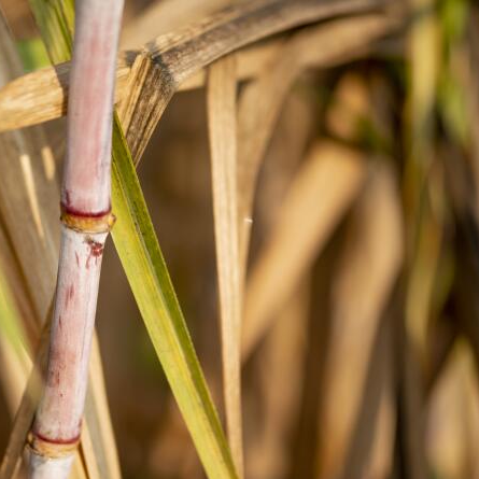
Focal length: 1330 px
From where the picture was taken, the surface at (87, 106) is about 68 centimetres away.
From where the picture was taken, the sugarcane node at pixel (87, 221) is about 71 centimetres away.
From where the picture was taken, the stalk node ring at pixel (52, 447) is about 77 centimetres away.
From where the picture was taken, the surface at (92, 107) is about 68 centimetres away.
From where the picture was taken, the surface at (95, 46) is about 67 centimetres away.
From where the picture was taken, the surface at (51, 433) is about 77 centimetres away.
